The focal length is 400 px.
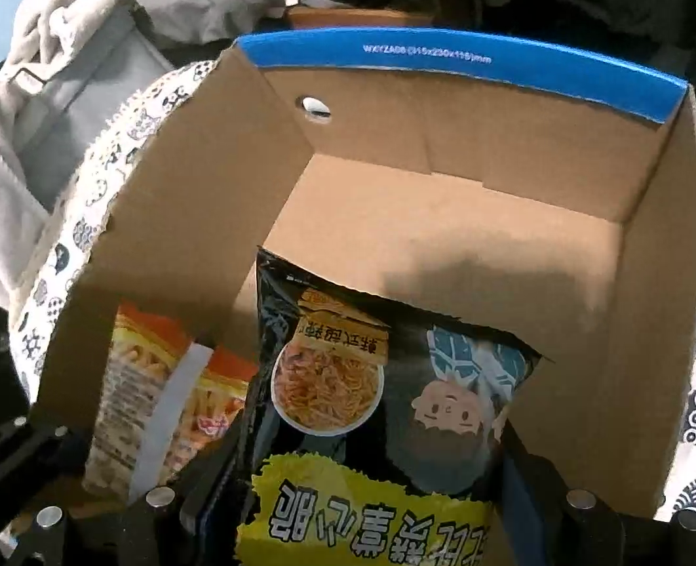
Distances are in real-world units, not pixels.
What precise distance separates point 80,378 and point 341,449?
15.9cm

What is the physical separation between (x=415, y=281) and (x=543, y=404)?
0.318ft

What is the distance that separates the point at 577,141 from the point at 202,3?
63.6 centimetres

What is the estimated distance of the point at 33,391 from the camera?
0.310m

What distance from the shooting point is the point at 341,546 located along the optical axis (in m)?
0.073

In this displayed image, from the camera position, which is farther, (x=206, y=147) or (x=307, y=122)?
(x=307, y=122)

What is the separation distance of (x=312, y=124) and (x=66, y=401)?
22.0 centimetres

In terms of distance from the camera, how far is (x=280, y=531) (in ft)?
0.239

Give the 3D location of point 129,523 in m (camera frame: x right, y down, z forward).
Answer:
(-0.044, 0.046, 0.061)

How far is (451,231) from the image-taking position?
229mm

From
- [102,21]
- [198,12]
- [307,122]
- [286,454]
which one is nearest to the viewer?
[286,454]

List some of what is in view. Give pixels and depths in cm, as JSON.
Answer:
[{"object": "cardboard box", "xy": [664, 313], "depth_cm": 9.8}, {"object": "black noodle packet", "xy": [375, 450], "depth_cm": 8.2}]

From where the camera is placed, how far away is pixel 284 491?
0.251 feet

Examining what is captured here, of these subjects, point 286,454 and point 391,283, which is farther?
point 391,283

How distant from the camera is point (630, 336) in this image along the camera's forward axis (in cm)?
13.4

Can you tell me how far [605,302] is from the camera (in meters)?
0.182

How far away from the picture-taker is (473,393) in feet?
0.300

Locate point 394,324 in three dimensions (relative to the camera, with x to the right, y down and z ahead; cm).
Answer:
(1.1, 1.0, 9.6)
